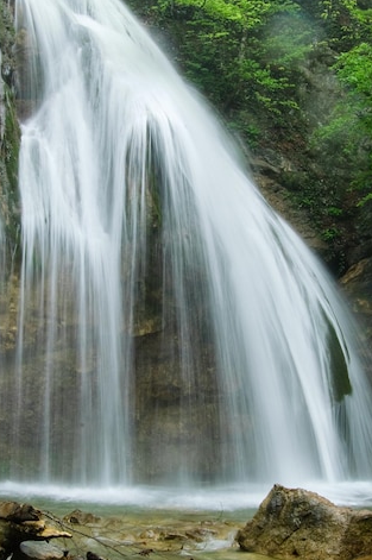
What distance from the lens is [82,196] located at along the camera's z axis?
35.6ft

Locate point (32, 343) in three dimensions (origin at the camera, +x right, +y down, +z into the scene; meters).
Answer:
(-2.33, 0.96, 9.49)

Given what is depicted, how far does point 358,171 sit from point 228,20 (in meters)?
5.56

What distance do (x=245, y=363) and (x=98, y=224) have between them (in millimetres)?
3396

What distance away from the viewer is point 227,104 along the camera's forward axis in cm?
1619

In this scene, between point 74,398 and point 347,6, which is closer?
point 74,398

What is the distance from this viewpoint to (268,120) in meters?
16.1

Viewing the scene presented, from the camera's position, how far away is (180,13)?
1758cm

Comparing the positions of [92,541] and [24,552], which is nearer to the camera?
[24,552]

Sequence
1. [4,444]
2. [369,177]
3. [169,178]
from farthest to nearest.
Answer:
[369,177] > [169,178] > [4,444]

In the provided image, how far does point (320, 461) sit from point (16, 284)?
17.7 ft

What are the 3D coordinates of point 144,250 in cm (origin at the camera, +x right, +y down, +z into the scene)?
(-69, -49, 1034)

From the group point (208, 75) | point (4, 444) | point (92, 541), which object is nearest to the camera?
point (92, 541)

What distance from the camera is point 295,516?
5.60 meters

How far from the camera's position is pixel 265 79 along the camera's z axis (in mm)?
15955

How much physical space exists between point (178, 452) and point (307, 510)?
4.48 metres

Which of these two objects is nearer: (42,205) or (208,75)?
(42,205)

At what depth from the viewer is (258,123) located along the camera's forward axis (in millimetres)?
15917

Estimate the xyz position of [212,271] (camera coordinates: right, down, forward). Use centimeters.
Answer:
(45, -14, 1073)

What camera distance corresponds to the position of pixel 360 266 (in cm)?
1324

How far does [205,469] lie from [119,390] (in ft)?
5.94

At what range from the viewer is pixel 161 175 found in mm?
11101

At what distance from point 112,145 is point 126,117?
804 mm
